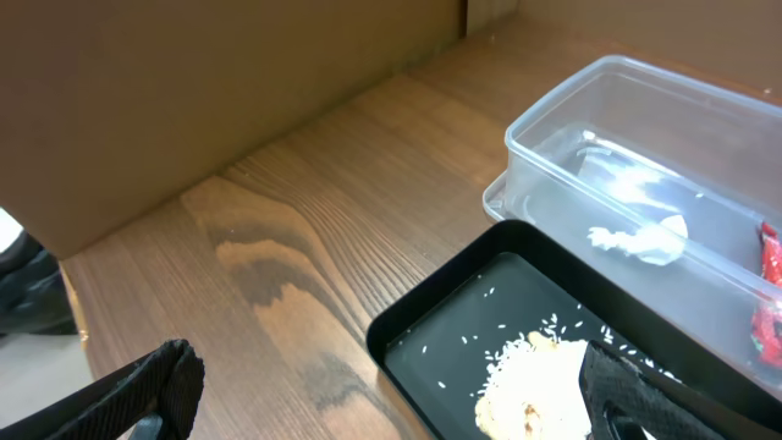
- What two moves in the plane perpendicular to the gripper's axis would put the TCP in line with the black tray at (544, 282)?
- right by 14.3 cm and down by 14.2 cm
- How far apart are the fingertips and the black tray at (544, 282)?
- 31.0 cm
